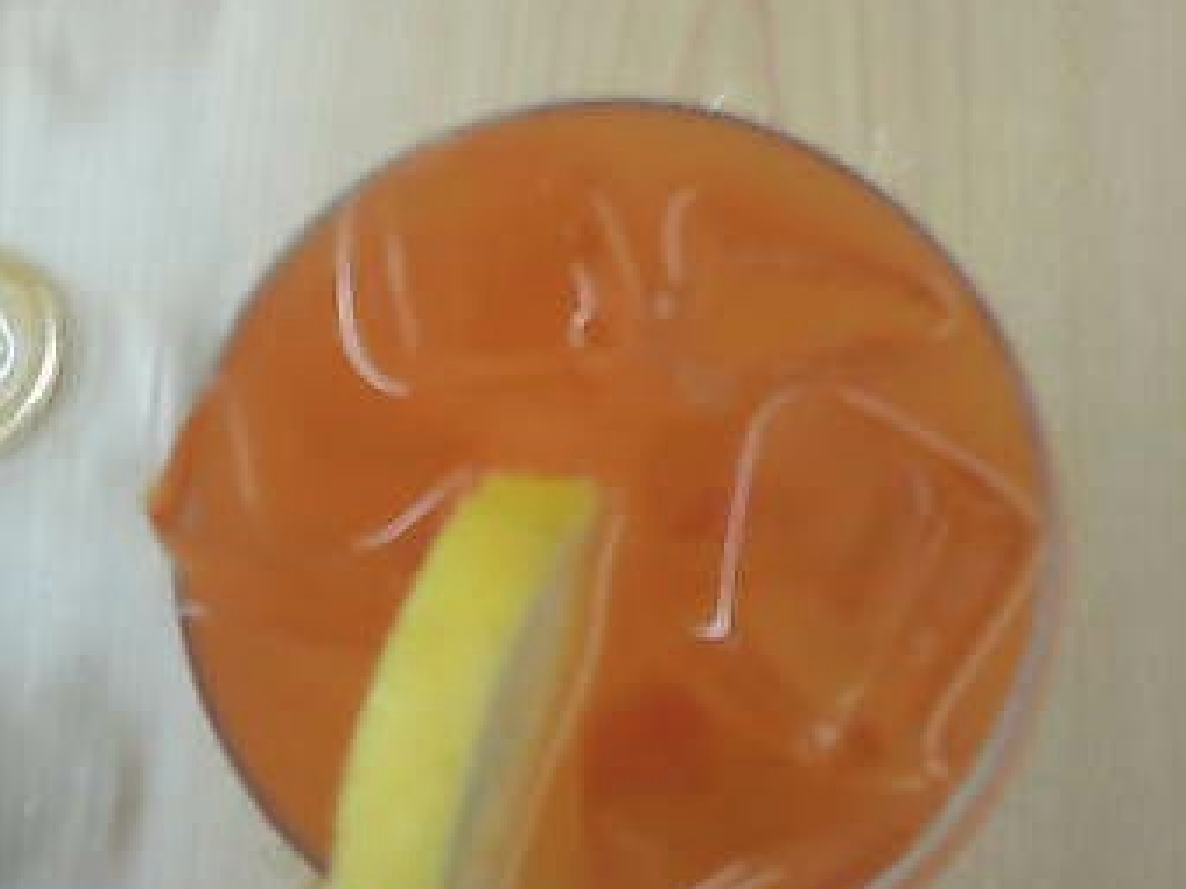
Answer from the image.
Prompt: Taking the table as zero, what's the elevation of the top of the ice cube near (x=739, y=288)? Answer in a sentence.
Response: Its top is 20.4 cm up.

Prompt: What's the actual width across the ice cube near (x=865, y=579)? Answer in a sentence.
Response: I'd put it at 2.1 cm.

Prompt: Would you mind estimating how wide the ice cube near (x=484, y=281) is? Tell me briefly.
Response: Just about 2.2 cm.

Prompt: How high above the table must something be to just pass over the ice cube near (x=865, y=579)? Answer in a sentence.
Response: It reaches 20.4 cm.

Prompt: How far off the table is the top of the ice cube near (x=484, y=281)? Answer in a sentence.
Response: It reaches 20.7 cm.

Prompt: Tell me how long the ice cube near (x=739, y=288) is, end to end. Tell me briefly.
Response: around 1.8 cm

